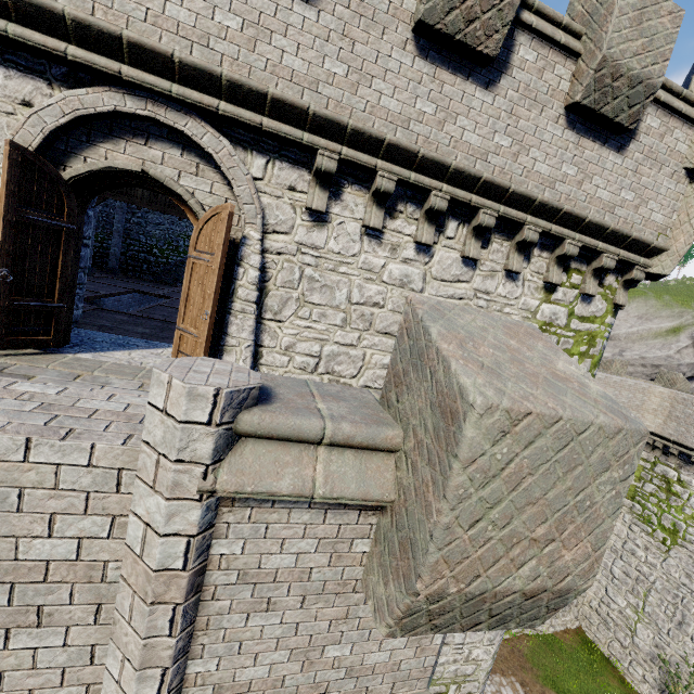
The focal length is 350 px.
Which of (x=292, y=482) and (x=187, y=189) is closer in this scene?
(x=292, y=482)

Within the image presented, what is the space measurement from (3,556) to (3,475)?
62 centimetres

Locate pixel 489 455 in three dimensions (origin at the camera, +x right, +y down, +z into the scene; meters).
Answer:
(0.79, 0.60, 1.93)

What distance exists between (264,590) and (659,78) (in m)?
9.18

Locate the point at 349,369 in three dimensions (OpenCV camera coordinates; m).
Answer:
(0.05, 0.41, 6.46)

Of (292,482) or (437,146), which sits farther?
(437,146)

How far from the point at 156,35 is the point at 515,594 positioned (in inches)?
275

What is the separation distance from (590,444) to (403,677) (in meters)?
2.73

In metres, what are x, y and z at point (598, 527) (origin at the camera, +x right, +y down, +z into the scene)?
(1.64, 1.18, 2.27)

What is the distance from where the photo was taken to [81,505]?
246 cm

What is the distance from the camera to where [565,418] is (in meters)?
2.02

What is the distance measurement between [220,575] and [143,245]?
905 inches

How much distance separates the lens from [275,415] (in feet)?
7.39

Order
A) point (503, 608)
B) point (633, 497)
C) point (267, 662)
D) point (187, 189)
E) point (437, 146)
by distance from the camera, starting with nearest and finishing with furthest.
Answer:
point (503, 608)
point (267, 662)
point (187, 189)
point (437, 146)
point (633, 497)

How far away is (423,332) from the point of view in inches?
99.0

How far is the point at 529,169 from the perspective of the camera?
6.14 metres

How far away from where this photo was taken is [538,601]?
93.8 inches

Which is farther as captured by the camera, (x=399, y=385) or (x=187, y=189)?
(x=187, y=189)

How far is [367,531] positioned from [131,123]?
19.9 feet

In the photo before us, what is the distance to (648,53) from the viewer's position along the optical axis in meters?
5.68

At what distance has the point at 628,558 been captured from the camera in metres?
20.2

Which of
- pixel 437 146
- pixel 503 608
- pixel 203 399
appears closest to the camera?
pixel 203 399

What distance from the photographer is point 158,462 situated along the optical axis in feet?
6.82
